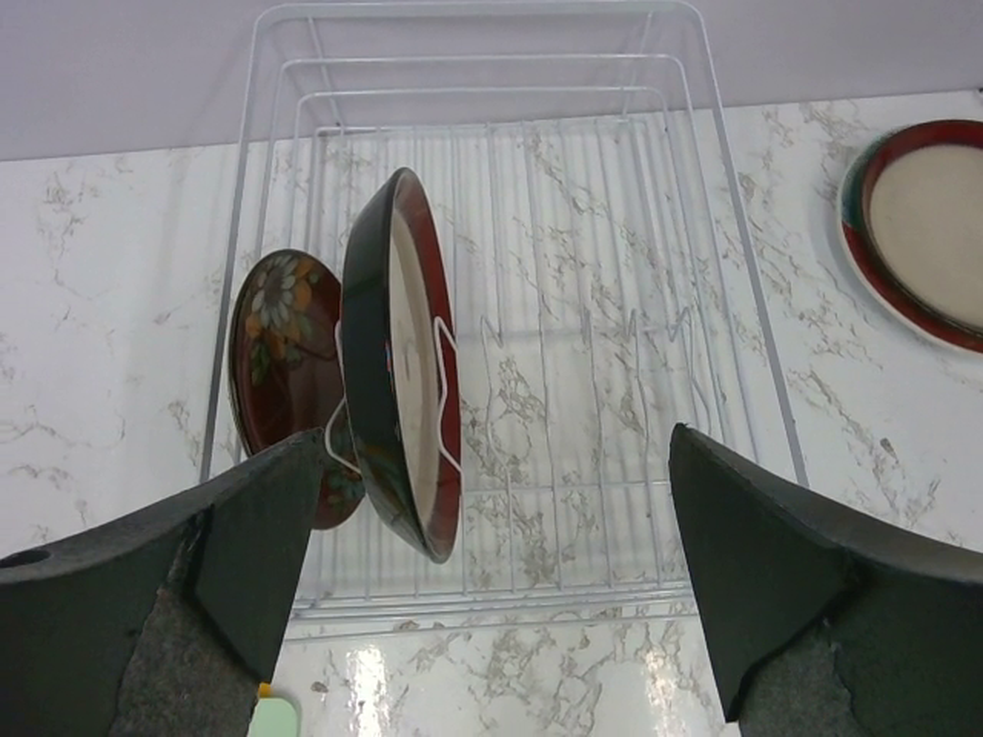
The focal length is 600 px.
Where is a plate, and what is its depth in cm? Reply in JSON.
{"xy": [380, 264], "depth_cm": 23.4}
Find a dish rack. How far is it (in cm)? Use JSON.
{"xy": [547, 122], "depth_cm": 52.4}
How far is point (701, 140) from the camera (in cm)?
52.4
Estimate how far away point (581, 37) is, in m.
0.451
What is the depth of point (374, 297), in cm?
23.0
